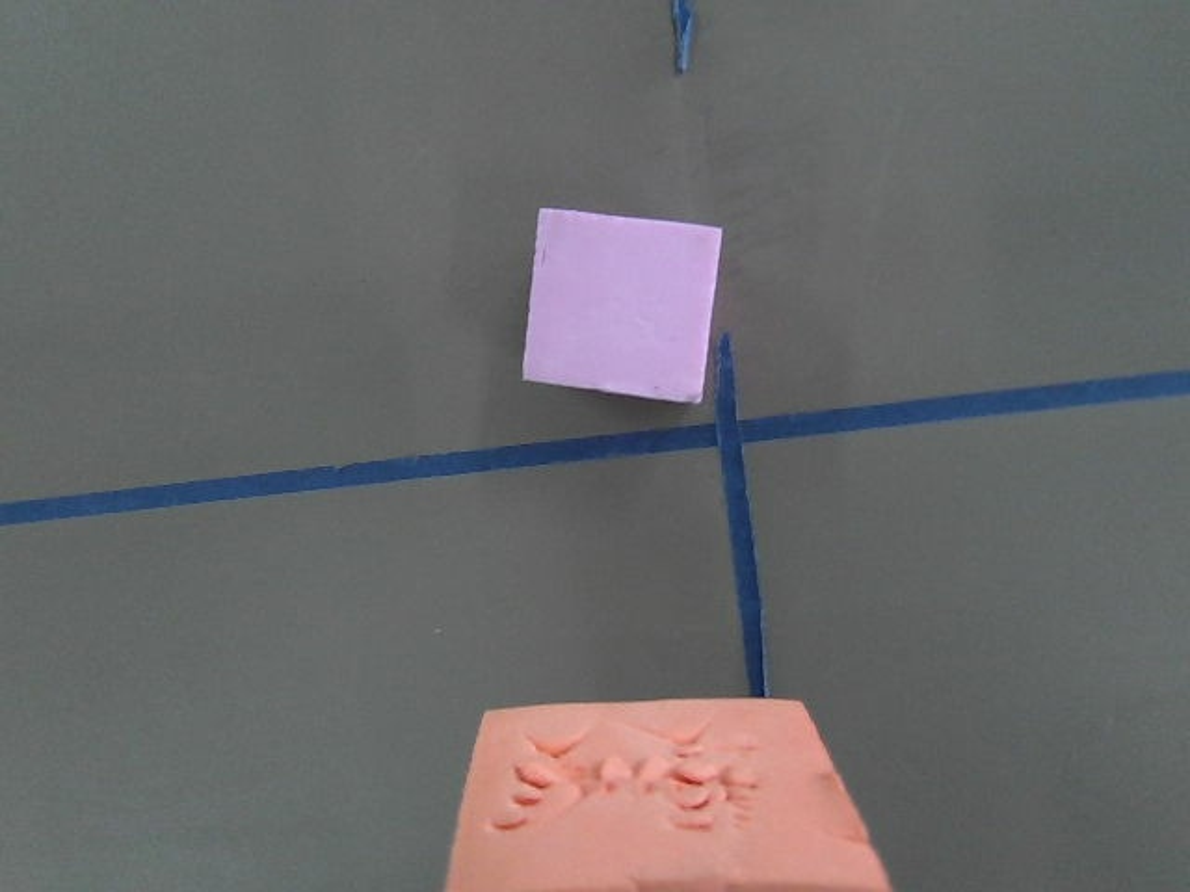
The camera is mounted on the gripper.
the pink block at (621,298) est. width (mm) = 61
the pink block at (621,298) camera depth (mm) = 293
